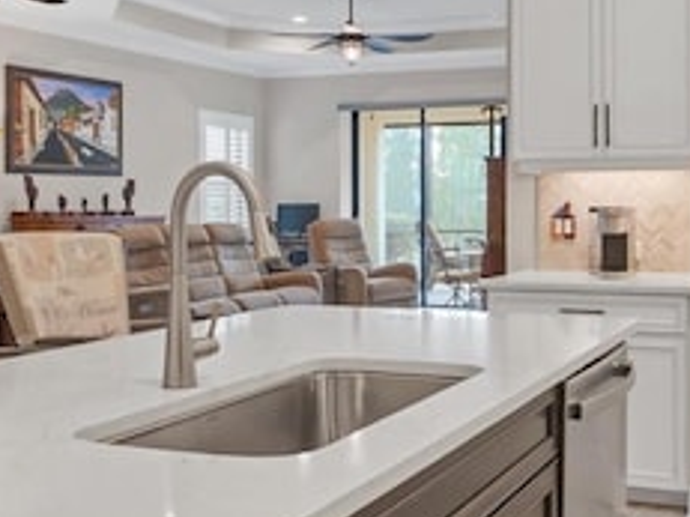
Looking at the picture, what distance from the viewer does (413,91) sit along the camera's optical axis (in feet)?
36.7

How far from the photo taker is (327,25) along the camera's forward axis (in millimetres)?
9815

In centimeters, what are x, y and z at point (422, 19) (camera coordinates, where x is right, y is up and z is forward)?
(72, 216, 944)

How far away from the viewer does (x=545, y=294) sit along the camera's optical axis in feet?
14.2

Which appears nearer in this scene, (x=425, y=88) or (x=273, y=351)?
(x=273, y=351)

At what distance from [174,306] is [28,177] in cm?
743

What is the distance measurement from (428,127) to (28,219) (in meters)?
4.59

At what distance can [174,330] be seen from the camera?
73.0 inches

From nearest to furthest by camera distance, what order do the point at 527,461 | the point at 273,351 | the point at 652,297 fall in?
the point at 527,461 → the point at 273,351 → the point at 652,297

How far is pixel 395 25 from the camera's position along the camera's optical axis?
32.0ft

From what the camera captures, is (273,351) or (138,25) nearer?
(273,351)

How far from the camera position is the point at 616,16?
4390mm

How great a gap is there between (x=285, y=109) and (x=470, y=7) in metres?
3.46

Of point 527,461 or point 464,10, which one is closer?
point 527,461

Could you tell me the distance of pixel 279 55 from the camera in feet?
34.2

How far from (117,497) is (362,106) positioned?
10.4 metres

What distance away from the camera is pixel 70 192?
932 cm

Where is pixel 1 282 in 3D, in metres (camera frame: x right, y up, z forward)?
(-0.93, -0.06, 3.08)

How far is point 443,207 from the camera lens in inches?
447

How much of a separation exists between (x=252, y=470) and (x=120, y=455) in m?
0.20

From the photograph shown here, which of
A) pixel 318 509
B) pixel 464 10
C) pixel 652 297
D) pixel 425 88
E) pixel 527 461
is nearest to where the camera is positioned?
pixel 318 509

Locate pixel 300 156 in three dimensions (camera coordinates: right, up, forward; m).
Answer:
(-0.45, 1.12, 11.73)

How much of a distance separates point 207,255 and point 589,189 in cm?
373
